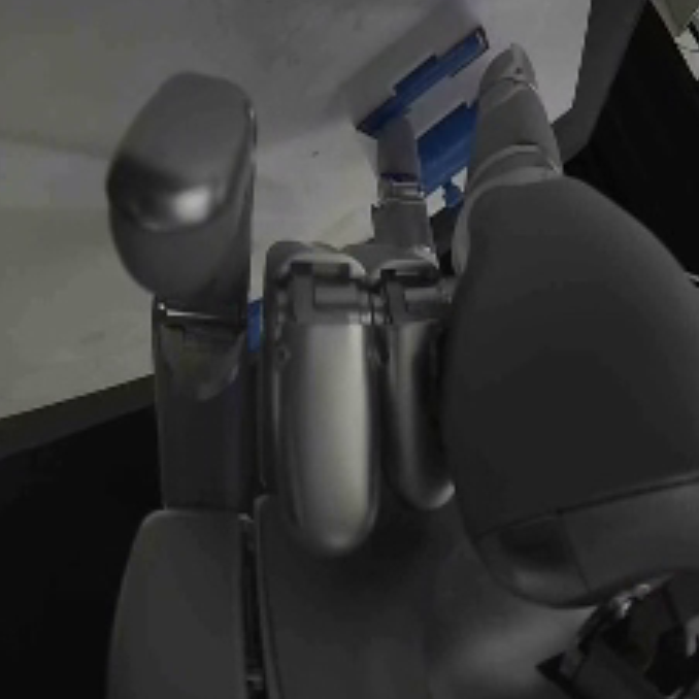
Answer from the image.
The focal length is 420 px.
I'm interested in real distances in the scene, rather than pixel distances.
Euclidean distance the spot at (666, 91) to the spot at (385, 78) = 148 cm
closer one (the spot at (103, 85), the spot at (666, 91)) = the spot at (103, 85)
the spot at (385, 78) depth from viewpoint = 14 cm
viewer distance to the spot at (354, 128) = 17 cm
